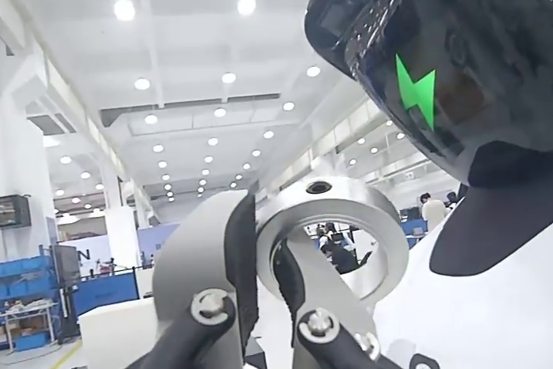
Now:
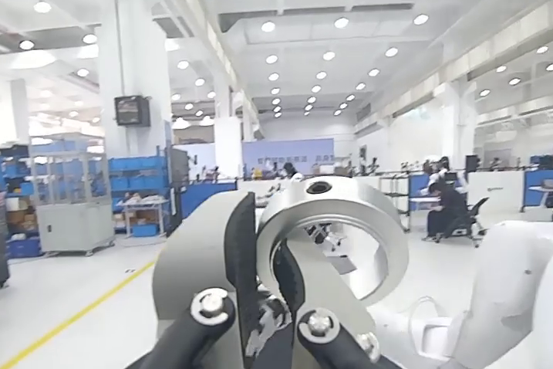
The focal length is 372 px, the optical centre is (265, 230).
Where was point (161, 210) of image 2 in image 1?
[50, 315]
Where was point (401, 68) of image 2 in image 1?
[279, 147]
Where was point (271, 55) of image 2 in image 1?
[157, 145]
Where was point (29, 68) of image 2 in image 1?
out of view
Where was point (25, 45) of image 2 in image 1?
out of view
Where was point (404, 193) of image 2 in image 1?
hidden
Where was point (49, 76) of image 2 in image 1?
out of view
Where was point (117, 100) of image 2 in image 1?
out of view
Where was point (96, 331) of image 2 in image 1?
out of view
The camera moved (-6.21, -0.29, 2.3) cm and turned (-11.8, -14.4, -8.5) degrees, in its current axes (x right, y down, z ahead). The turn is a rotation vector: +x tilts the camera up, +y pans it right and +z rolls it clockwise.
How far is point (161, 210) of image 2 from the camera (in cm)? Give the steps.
Same point in image 1: (50, 315)
Lens distortion: small
With the camera's turn undone = (50, 315) rotated by (11.8, 14.4, 8.5) degrees = (160, 210)
Shift in x = 160 - 161 = -1 px, too small to triangulate
Estimated depth ≈ 664.8 cm
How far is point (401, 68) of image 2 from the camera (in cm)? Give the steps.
Same point in image 1: (279, 147)
Lens distortion: small
With the camera's turn undone = (279, 147) rotated by (11.8, 14.4, 8.5) degrees = (400, 66)
Shift in y = 66 - 68 = -2 px, too small to triangulate
Estimated depth ≈ 785.0 cm
